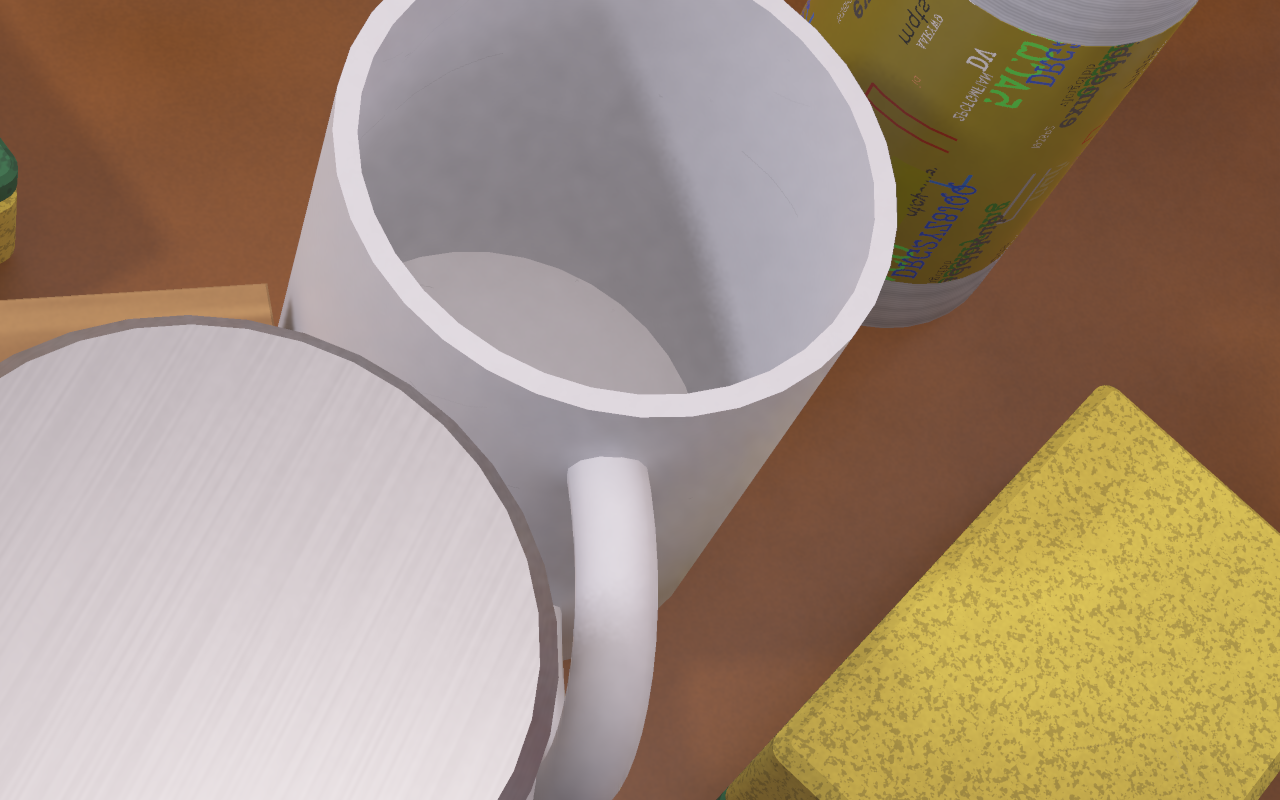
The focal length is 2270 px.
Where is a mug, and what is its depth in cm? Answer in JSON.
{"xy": [600, 269], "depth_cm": 36.1}
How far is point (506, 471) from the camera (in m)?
0.280
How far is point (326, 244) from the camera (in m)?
0.280
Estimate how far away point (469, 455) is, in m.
0.189
